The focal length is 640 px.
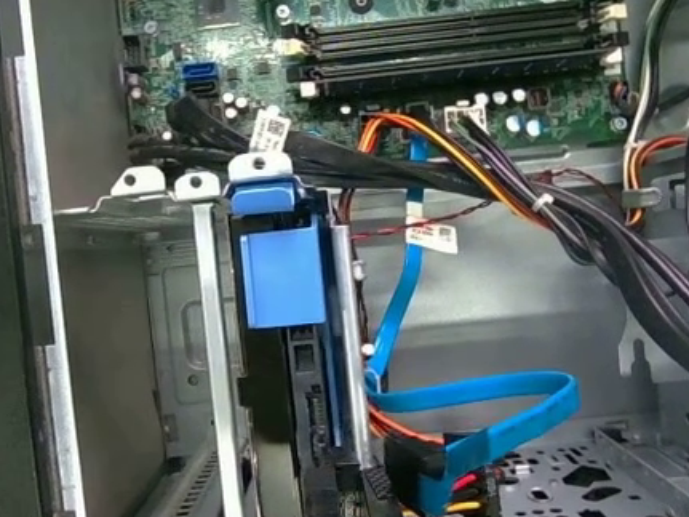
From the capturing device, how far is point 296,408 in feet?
0.588

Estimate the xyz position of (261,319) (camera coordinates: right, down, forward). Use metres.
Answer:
(-0.023, 0.017, 0.173)

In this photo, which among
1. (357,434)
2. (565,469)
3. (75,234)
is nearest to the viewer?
(357,434)

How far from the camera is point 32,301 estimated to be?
0.161m

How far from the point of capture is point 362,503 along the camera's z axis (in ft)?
0.468

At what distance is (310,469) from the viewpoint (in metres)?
0.176

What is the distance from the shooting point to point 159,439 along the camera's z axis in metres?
0.308

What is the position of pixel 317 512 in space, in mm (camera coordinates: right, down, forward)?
(-6, 58, 145)

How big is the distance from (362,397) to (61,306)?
88mm

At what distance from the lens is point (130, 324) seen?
0.289 m

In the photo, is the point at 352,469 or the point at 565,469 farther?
the point at 565,469

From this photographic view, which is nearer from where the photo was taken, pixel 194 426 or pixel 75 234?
pixel 75 234

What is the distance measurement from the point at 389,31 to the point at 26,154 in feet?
0.646

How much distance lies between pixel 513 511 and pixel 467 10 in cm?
22.9

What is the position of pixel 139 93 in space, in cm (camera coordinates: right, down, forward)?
(-10.0, -8.0, 30.3)

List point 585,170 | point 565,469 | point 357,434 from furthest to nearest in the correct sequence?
point 585,170
point 565,469
point 357,434

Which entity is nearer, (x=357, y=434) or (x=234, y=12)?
(x=357, y=434)

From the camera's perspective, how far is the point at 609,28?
0.308 metres

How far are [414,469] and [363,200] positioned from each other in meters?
0.206

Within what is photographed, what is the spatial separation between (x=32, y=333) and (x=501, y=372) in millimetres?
241

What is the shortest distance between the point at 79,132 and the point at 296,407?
132mm

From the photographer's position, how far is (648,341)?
0.906 ft

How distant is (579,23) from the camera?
305mm
